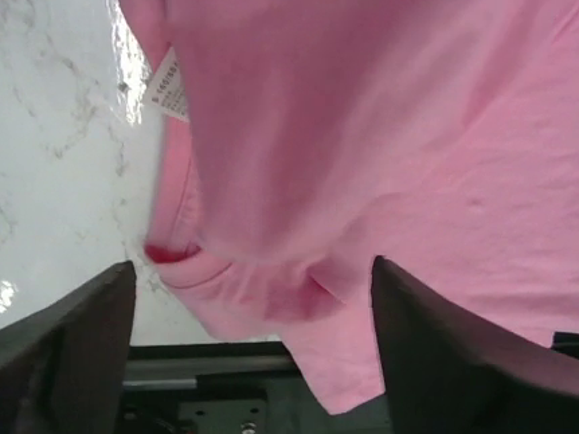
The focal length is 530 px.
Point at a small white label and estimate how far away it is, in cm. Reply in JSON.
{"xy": [164, 94], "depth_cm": 24.8}
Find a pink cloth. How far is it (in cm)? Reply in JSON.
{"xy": [430, 67], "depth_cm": 24.9}
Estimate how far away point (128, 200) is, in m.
0.284
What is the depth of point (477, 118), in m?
0.268
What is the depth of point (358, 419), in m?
0.417
